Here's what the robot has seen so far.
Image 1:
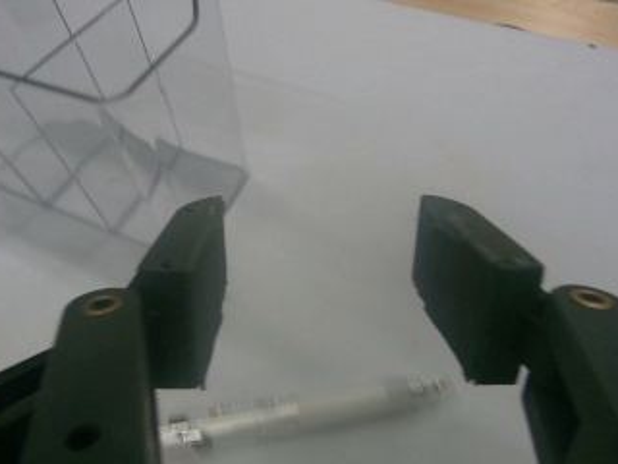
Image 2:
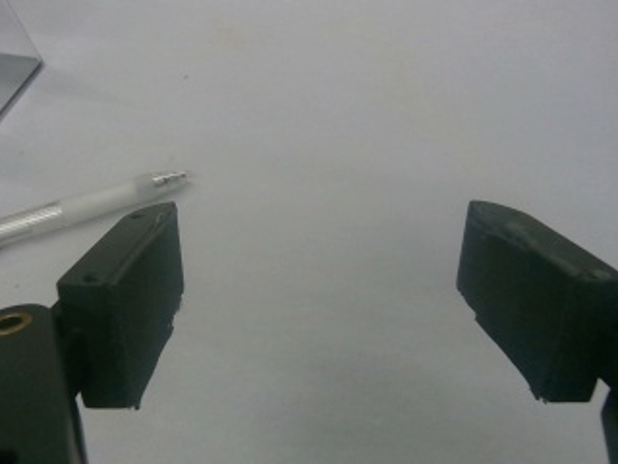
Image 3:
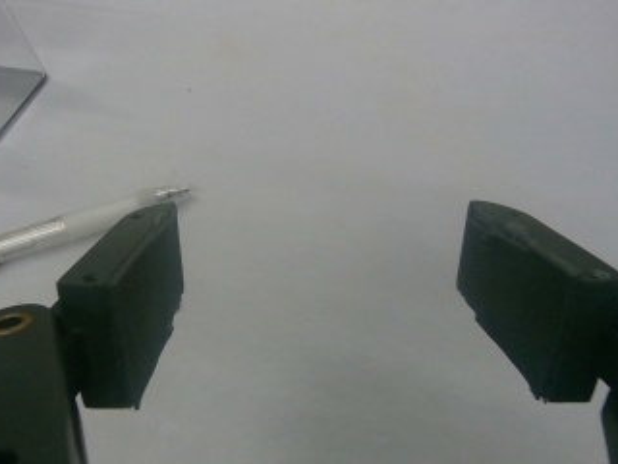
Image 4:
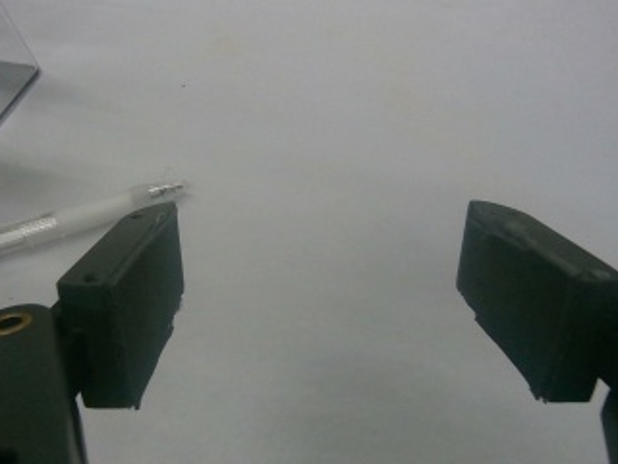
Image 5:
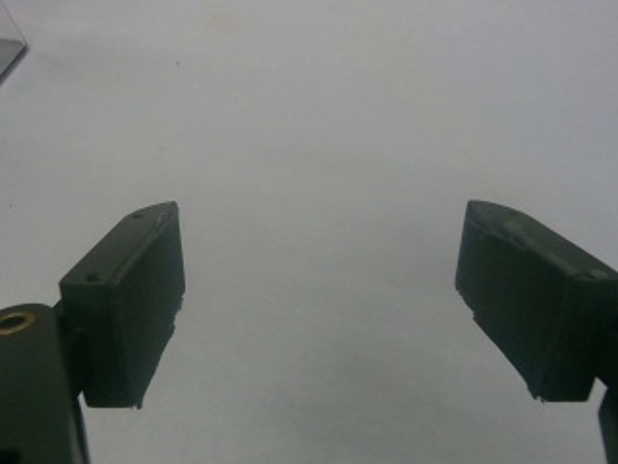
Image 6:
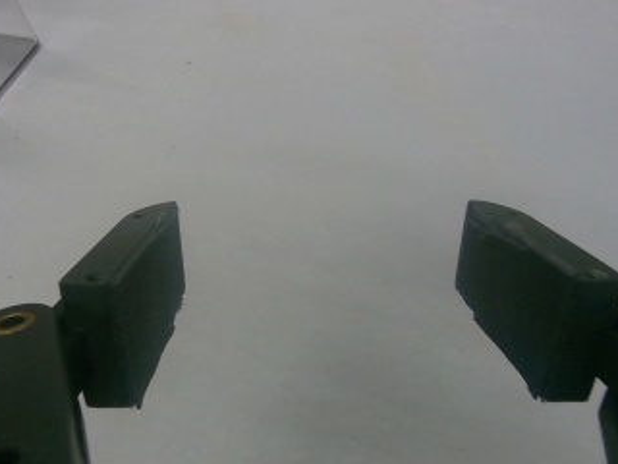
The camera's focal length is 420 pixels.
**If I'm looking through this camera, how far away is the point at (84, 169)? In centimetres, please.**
18.1

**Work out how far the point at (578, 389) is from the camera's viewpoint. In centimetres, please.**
7.7

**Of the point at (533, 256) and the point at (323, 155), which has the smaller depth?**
point at (533, 256)

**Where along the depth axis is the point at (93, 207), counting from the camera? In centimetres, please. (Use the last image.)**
17.1

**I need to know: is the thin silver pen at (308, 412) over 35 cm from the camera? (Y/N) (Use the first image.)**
N

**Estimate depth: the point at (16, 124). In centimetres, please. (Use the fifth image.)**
19.3

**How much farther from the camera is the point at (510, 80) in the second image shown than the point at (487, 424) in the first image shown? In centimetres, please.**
7.9

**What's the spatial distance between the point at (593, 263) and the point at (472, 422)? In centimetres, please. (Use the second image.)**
8.5

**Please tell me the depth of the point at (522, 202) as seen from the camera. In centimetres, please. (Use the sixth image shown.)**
17.8

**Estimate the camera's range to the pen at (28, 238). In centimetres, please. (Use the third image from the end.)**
17.2

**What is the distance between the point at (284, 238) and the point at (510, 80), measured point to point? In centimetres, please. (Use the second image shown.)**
15.2

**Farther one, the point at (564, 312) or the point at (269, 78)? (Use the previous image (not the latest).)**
point at (269, 78)

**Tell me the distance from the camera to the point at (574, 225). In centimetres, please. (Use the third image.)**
18.1

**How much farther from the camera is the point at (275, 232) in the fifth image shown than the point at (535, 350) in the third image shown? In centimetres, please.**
8.7

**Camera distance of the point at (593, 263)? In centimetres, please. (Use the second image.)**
7.4

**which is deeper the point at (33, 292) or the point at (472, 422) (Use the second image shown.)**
point at (33, 292)

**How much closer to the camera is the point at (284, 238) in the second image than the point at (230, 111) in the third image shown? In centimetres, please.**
4.5

